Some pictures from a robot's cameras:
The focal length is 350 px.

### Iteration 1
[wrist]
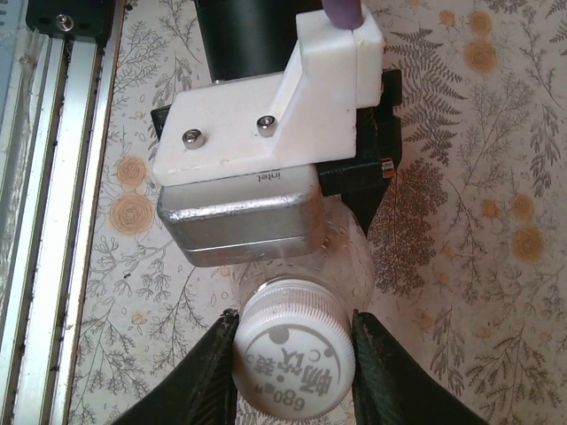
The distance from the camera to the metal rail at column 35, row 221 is three hundred eight millimetres.

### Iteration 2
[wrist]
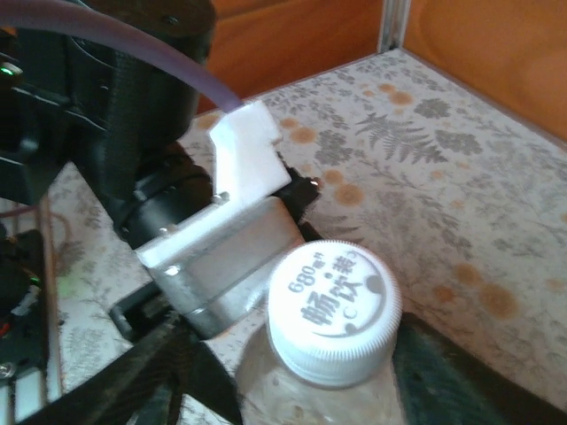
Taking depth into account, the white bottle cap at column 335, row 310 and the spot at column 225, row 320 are thirty-two millimetres apart.
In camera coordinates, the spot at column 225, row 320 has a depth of ninety millimetres.

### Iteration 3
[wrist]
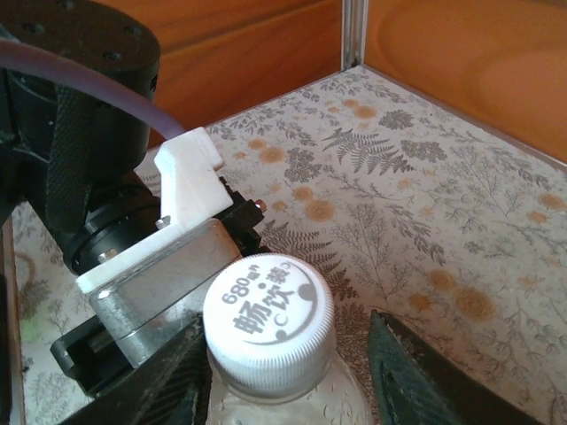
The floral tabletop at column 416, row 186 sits four hundred eighty-six millimetres from the camera.
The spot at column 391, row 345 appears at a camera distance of seventy-five millimetres.
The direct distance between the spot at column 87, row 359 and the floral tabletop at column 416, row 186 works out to four hundred forty-five millimetres.
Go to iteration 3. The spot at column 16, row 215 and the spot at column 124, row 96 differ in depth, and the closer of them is the spot at column 124, row 96.
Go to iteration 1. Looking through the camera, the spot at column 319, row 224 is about ninety millimetres away.
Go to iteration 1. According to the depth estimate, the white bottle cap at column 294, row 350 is eighty-two millimetres from the camera.
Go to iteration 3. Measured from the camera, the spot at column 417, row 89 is six hundred ninety-six millimetres away.
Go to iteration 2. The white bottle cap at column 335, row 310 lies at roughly seventy-four millimetres from the camera.
